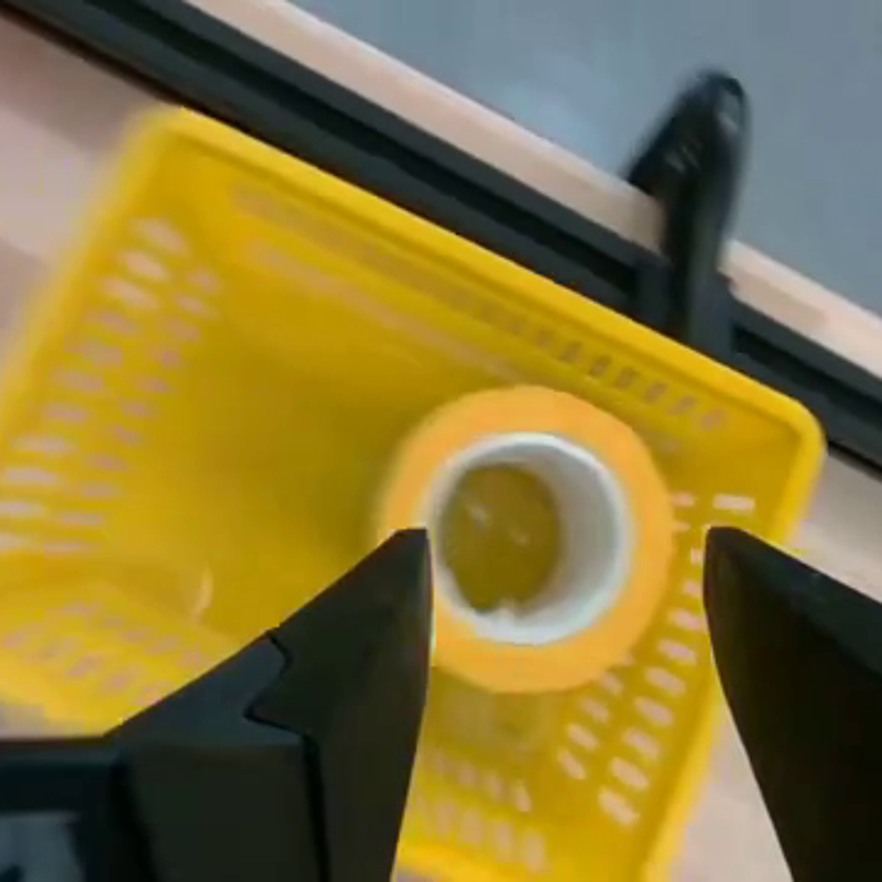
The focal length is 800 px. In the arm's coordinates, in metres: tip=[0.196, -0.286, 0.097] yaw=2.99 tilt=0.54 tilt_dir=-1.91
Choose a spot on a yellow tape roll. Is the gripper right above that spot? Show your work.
Yellow tape roll: at (520, 537)
Going straight down, the gripper lands at: (507, 573)
Gap right in the picture ~ 0.004 m
Gap up in the picture ~ 0.010 m
Picture right, in the arm's axes = (cos(yaw), sin(yaw)) = (cos(2.99), sin(2.99)) = (-0.989, 0.151)
Picture up, in the arm's axes = (-sin(yaw), cos(yaw)) = (-0.151, -0.989)
Move = gap right * picture right + gap up * picture up = 0.004 * (-0.989, 0.151) + 0.010 * (-0.151, -0.989) = (-0.005, -0.009) m
New position = tip + move = (0.196, -0.286) + (-0.005, -0.009) = (0.191, -0.295) m
Length of the move = sqrt((-0.005)**2 + (-0.009)**2) = 0.010 m
Lined up (within 0.02 m)? 0.010 < 0.02, so yes
